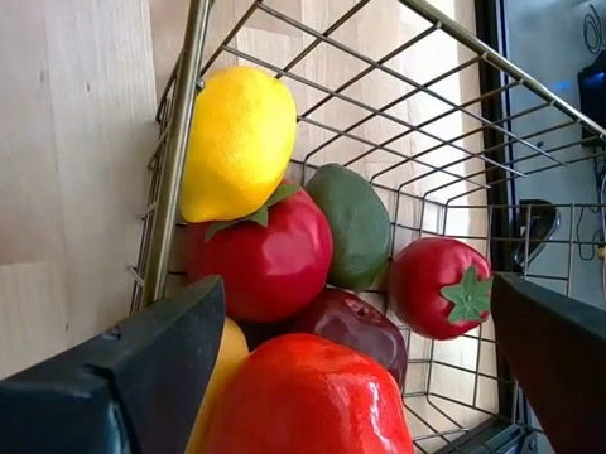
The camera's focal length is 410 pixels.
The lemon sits 8.2 centimetres from the gripper's fingertips.
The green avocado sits 12.1 centimetres from the gripper's fingertips.
